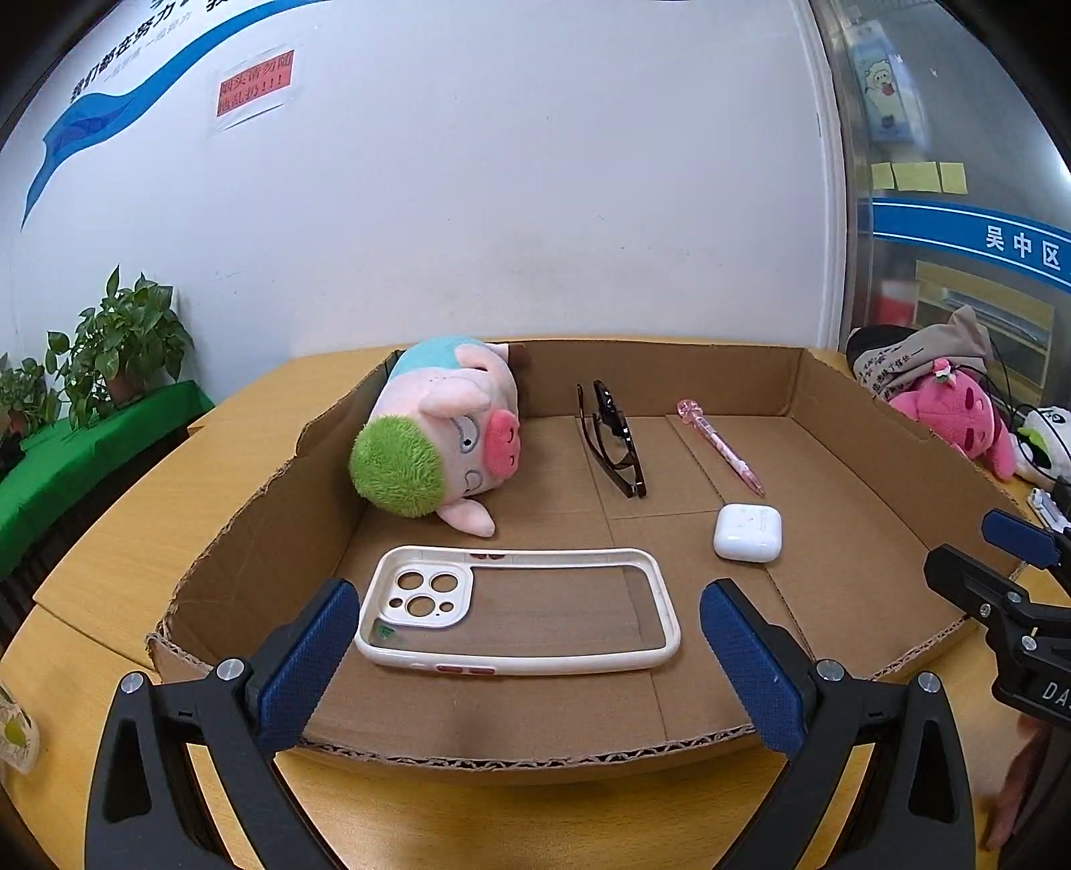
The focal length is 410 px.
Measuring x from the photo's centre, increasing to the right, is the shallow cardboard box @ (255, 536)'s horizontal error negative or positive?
Negative

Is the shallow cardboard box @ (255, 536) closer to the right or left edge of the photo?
Left

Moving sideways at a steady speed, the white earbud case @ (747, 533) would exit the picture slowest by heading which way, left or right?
Left

